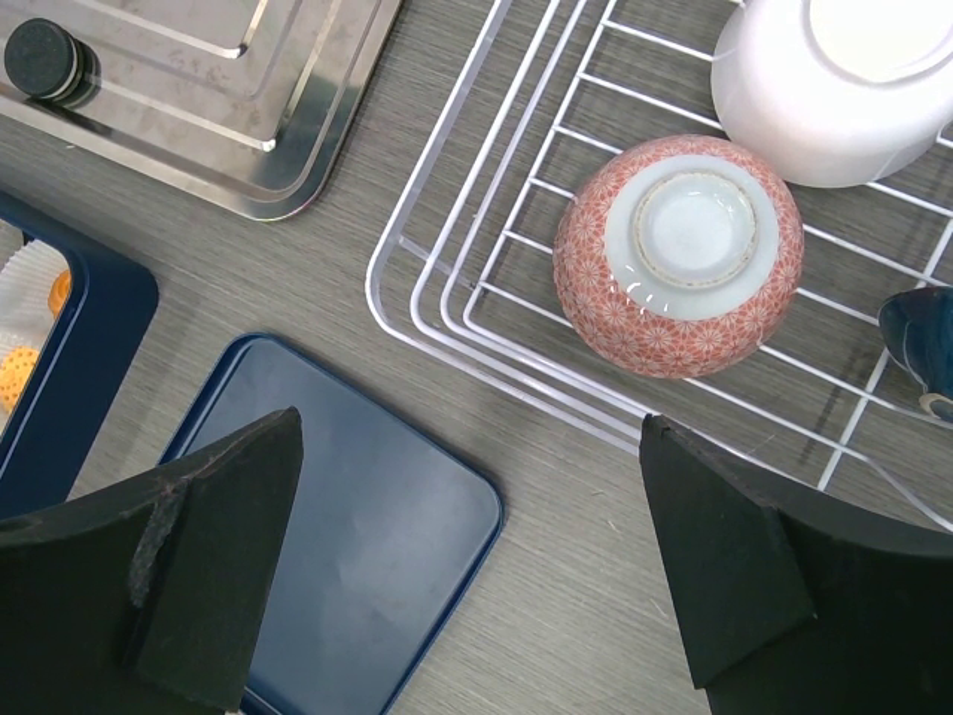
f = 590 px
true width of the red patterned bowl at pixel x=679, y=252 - 107 millimeters
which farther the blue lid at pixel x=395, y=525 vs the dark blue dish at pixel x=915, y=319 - the blue lid
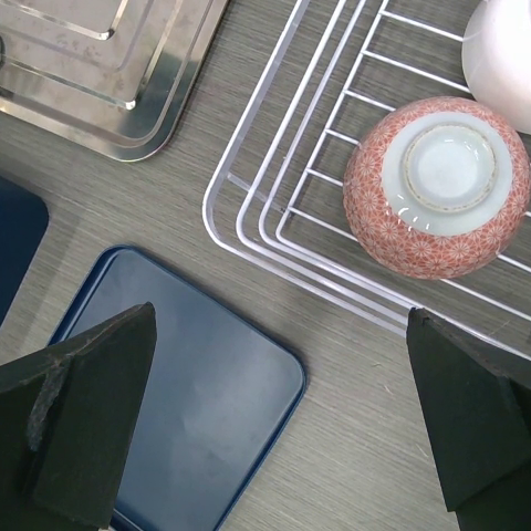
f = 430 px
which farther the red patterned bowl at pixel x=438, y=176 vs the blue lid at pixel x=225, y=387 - the blue lid
